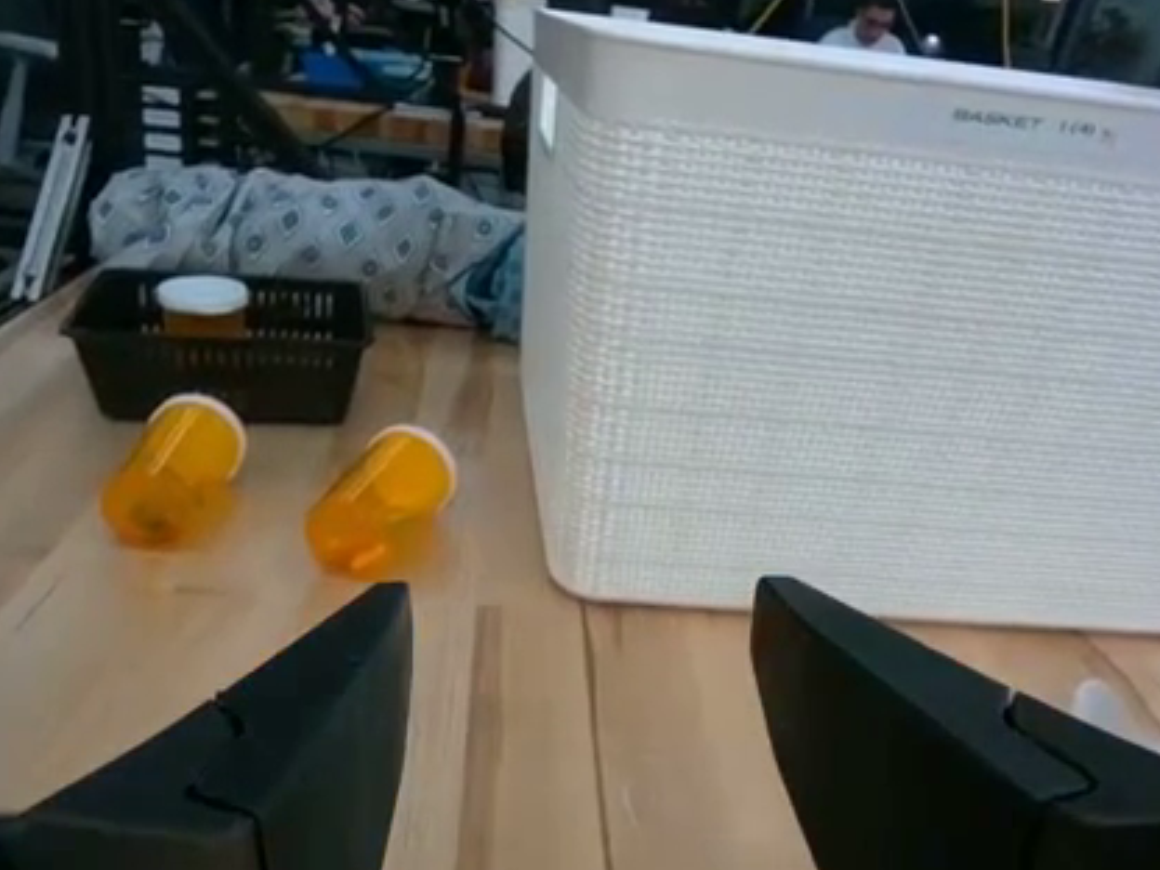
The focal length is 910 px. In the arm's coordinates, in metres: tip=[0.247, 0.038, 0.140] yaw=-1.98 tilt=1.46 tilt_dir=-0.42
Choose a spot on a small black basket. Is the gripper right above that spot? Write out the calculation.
Small black basket: pixel (283, 372)
Where the gripper would land: below the picture
Offset right in the picture ≈ -0.124 m
Offset up in the picture ≈ 0.365 m
Picture right, in the arm's axes = (cos(yaw), sin(yaw)) = (cos(-1.98), sin(-1.98)) = (-0.398, -0.917)
Picture up, in the arm's axes = (-sin(yaw), cos(yaw)) = (0.917, -0.398)
Move = offset right × picture right + offset up × picture up = -0.124 × (-0.398, -0.917) + 0.365 × (0.917, -0.398) = (0.384, -0.032) m
Target = tip + move = (0.247, 0.038) + (0.384, -0.032) = (0.631, 0.006) m
Length of the move = √(0.384² + (-0.032)²) = 0.385 m
Lined up (within 0.02 m)? 0.385 ≥ 0.02, so no
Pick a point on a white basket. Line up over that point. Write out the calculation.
White basket: pixel (971, 316)
Where the gripper would land: below the picture
Offset right in the picture ≈ 0.151 m
Offset up in the picture ≈ 0.219 m
Picture right, in the arm's axes = (cos(yaw), sin(yaw)) = (cos(-1.98), sin(-1.98)) = (-0.398, -0.917)
Picture up, in the arm's axes = (-sin(yaw), cos(yaw)) = (0.917, -0.398)
Move = offset right × picture right + offset up × picture up = 0.151 × (-0.398, -0.917) + 0.219 × (0.917, -0.398) = (0.141, -0.226) m
Target = tip + move = (0.247, 0.038) + (0.141, -0.226) = (0.388, -0.188) m
Length of the move = √(0.141² + (-0.226)²) = 0.266 m
Lined up before moving (within 0.02 m)? 0.266 ≥ 0.02, so no
